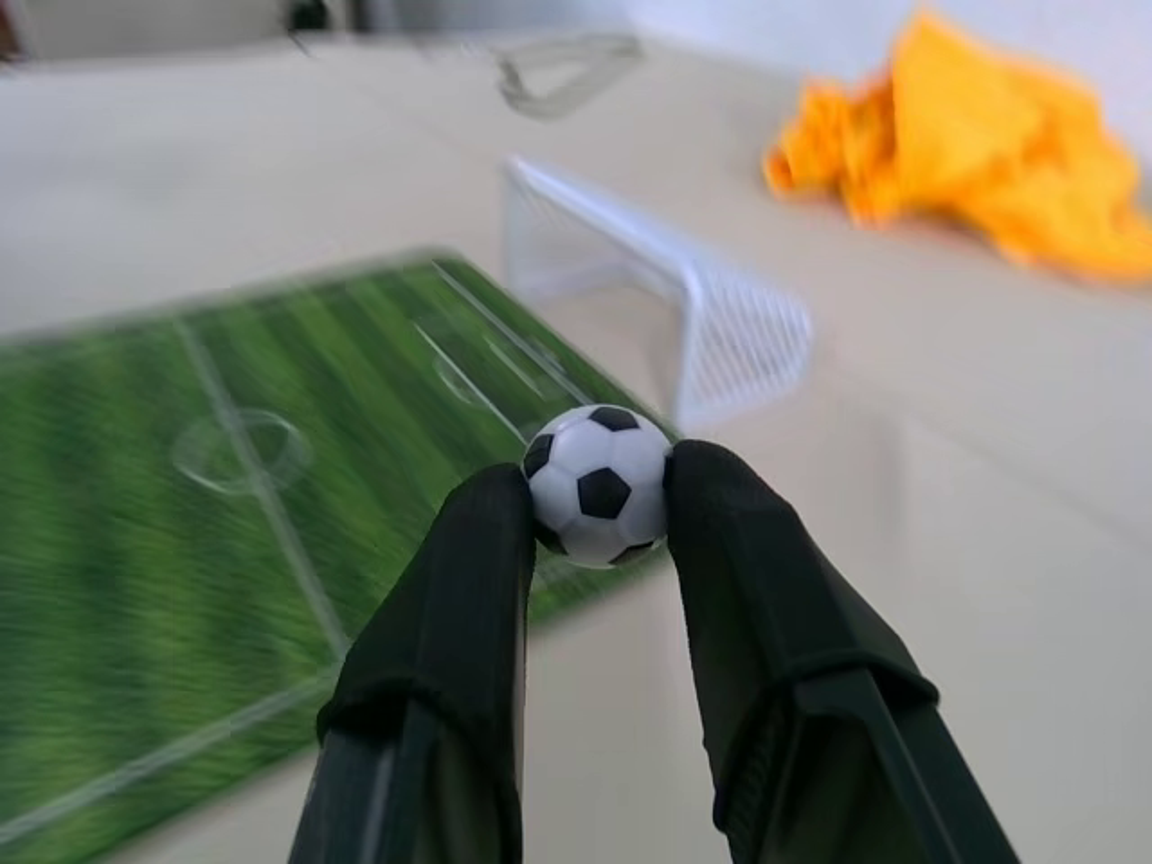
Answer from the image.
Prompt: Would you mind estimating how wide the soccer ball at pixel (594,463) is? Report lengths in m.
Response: About 0.017 m.

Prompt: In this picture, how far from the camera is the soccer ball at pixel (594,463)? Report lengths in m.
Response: It's about 0.091 m away.

